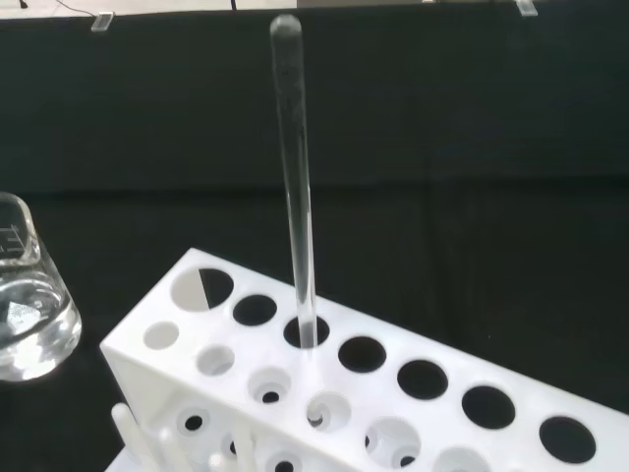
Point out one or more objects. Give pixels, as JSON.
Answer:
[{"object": "thin clear glass rod", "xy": [295, 186]}]

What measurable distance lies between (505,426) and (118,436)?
0.211m

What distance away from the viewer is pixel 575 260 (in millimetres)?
423

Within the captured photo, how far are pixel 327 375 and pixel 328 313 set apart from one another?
0.113 ft

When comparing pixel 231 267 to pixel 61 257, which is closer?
pixel 231 267

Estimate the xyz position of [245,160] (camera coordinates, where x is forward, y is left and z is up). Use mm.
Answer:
(517, 62, 66)

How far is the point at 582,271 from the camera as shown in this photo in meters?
0.416

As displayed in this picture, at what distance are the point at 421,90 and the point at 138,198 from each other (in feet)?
0.944

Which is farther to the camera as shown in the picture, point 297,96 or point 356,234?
point 356,234

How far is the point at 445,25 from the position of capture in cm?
68.3

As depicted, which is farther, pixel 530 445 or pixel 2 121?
pixel 2 121

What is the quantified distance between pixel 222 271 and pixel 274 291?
1.32 inches

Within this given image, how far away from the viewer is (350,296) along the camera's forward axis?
15.95 inches

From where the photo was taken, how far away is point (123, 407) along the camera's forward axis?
27.3cm

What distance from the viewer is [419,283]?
16.22 inches

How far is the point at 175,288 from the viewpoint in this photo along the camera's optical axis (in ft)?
0.994

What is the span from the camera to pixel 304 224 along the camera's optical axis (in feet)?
0.674

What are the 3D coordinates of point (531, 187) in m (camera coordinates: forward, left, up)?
(0.480, -0.170, 0.040)
